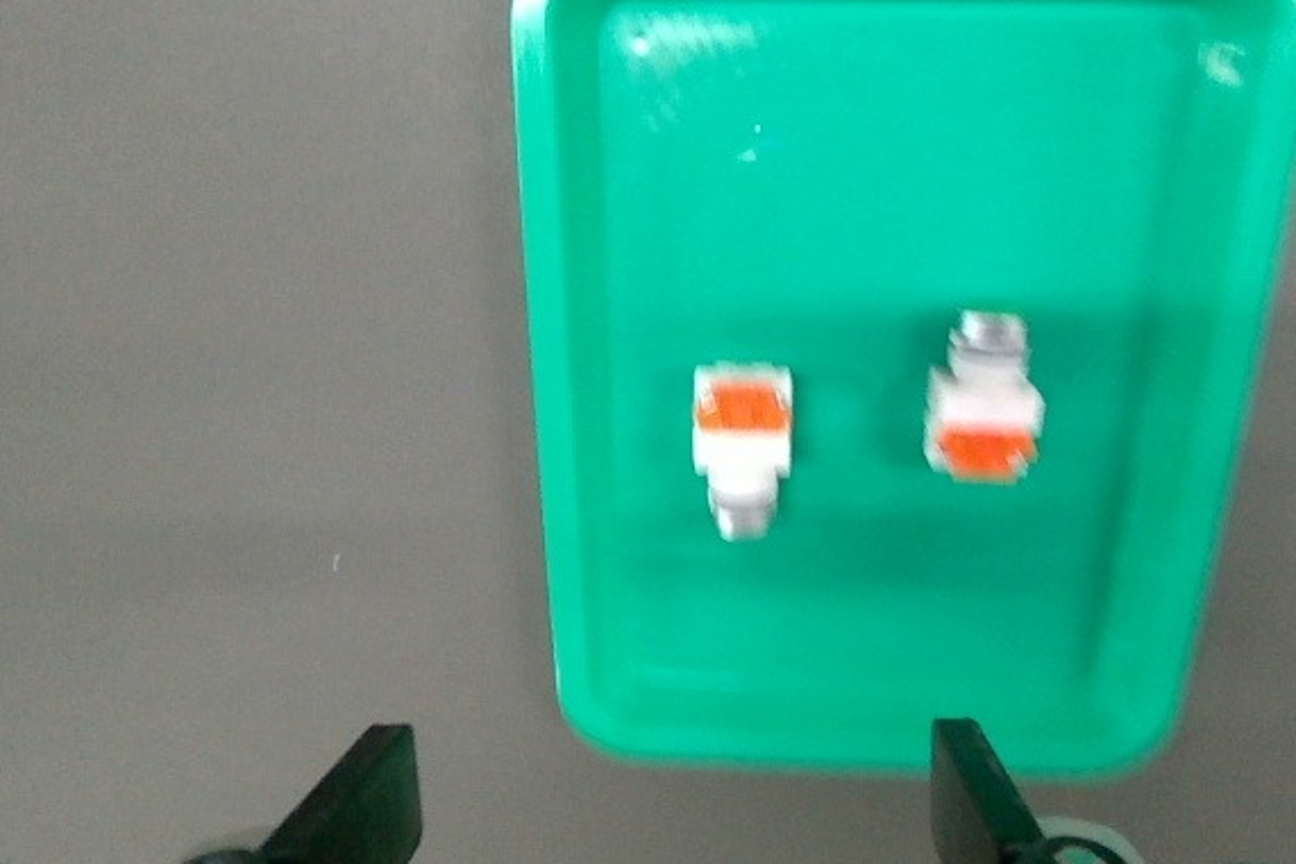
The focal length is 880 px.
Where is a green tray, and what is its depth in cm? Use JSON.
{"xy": [604, 645], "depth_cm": 38.7}
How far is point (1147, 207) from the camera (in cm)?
32.3
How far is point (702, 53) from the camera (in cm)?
31.3
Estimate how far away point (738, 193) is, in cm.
32.9
